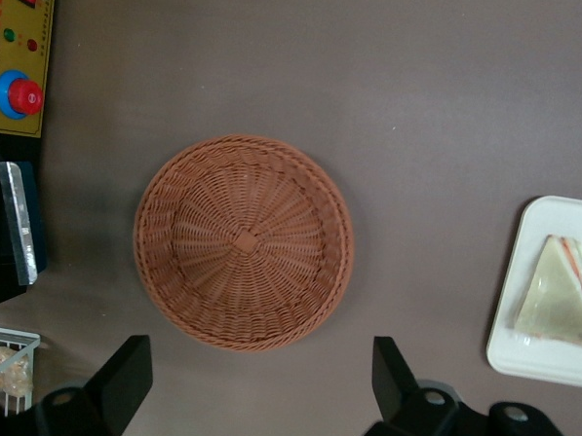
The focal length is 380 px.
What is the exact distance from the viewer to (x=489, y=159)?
51.3 cm

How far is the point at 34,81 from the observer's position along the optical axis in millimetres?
502

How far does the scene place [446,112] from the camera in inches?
19.97

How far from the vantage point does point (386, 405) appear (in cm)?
12.4

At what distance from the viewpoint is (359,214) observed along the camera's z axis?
21.13 inches

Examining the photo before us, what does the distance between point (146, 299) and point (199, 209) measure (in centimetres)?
16.9

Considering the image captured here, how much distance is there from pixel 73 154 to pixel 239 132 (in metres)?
0.25

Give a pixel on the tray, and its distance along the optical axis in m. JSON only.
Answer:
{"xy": [538, 357], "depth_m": 0.549}

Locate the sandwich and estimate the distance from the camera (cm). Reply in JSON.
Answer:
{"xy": [563, 295], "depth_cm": 53.0}

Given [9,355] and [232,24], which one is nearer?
[232,24]

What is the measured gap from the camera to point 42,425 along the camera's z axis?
95 millimetres

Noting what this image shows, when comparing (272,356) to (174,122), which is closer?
(174,122)

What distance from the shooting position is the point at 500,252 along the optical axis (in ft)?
1.75

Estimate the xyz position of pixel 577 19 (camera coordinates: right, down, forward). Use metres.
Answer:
(0.364, -0.252, 0.480)

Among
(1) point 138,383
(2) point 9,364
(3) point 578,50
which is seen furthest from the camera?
(2) point 9,364

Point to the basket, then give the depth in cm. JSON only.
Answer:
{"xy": [244, 240], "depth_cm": 54.1}

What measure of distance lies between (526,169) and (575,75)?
13.1cm

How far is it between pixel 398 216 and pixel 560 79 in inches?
10.74

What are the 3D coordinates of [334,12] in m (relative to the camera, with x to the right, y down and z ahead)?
(0.058, -0.271, 0.497)

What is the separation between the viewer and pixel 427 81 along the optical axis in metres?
0.50
